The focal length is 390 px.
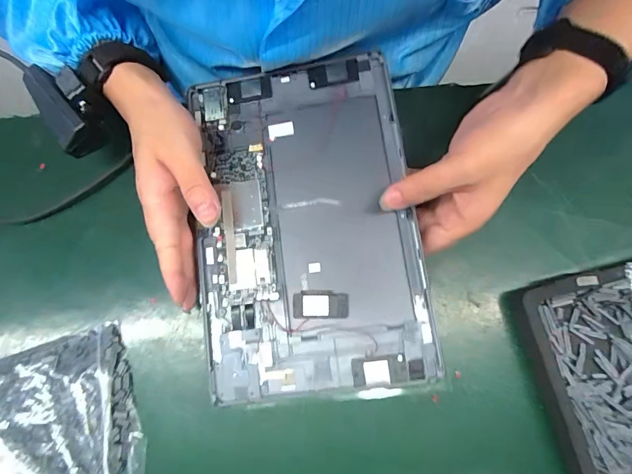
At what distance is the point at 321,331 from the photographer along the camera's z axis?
0.942 feet

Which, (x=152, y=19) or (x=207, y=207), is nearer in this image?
(x=207, y=207)

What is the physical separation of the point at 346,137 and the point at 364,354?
0.167 m

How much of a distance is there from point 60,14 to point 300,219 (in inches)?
9.11

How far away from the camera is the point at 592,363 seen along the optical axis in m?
0.311

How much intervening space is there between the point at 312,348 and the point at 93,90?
0.250m

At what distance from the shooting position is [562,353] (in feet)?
1.016

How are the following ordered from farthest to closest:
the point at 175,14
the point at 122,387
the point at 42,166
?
the point at 42,166, the point at 122,387, the point at 175,14

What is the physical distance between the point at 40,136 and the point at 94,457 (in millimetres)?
271

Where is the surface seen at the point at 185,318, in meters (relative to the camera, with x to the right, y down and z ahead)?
(-0.107, 0.067, 0.320)

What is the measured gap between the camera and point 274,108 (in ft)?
1.058

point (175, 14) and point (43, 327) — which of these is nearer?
point (175, 14)

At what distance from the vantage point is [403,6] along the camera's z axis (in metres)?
0.260

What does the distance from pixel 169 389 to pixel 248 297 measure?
10.1 centimetres

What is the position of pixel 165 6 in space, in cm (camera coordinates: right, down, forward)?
(-10.0, -15.3, 25.8)

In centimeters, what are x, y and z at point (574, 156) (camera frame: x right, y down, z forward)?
(22.9, -7.2, 35.2)

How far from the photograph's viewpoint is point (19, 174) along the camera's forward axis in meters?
0.344

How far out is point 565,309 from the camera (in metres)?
0.315

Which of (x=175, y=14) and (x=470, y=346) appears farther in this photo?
(x=470, y=346)

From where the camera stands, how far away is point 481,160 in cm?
25.1

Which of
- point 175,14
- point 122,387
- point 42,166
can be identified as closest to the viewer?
point 175,14

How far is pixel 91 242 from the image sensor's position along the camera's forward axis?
0.339m

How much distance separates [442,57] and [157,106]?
0.849 feet
